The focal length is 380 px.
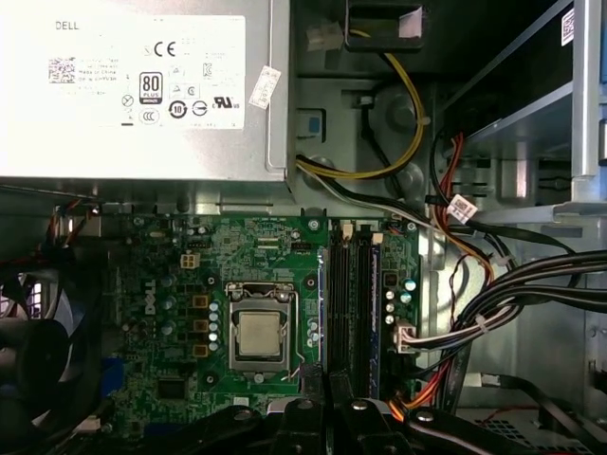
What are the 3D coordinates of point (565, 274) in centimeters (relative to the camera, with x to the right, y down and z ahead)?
(14.1, 2.3, 19.9)

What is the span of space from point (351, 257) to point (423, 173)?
8.6 centimetres

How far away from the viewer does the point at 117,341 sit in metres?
0.281

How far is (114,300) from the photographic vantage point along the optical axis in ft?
0.929

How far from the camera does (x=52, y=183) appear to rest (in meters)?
0.159

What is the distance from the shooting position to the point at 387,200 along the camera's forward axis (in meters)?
0.280

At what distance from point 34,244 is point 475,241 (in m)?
0.295

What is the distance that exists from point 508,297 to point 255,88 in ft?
0.589

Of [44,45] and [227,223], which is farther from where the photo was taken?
[227,223]

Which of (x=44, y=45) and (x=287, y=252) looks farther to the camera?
(x=287, y=252)

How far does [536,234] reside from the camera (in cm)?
20.5

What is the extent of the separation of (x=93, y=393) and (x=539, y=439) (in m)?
0.289

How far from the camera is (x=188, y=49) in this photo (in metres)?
0.140

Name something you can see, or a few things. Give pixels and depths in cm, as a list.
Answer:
- power supply (134, 85): 14.1 cm

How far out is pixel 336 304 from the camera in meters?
0.275

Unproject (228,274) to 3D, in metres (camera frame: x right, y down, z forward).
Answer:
(-0.055, 0.032, 0.282)

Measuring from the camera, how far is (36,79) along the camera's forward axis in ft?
0.463

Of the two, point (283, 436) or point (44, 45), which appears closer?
point (283, 436)
